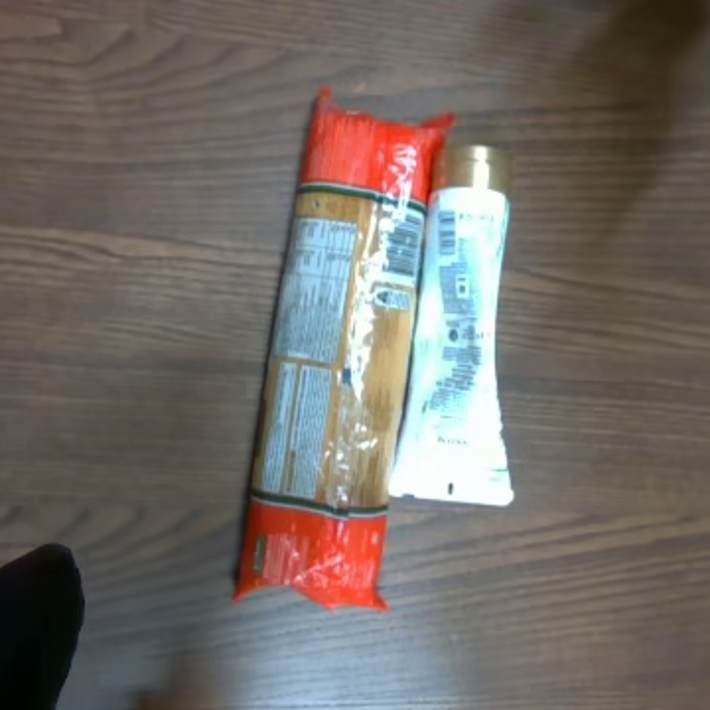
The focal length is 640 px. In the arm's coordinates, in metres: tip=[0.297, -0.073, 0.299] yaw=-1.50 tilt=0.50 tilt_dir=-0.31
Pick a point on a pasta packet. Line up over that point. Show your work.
Pasta packet: pixel (314, 541)
Where the gripper would land: (307, 420)
Error right in the picture ≈ 0.004 m
Error up in the picture ≈ -0.067 m
Picture right, in the arm's axes = (cos(yaw), sin(yaw)) = (cos(-1.50), sin(-1.50)) = (0.071, -0.997)
Picture up, in the arm's axes = (-sin(yaw), cos(yaw)) = (0.997, 0.071)
Move = error right × picture right + error up × picture up = 0.004 × (0.071, -0.997) + (-0.067) × (0.997, 0.071) = (-0.067, -0.009) m
Target = tip + move = (0.297, -0.073) + (-0.067, -0.009) = (0.230, -0.082) m
Distance to move = √((-0.067)² + (-0.009)²) = 0.068 m
Lined up before moving (within 0.02 m)? 0.068 ≥ 0.02, so no
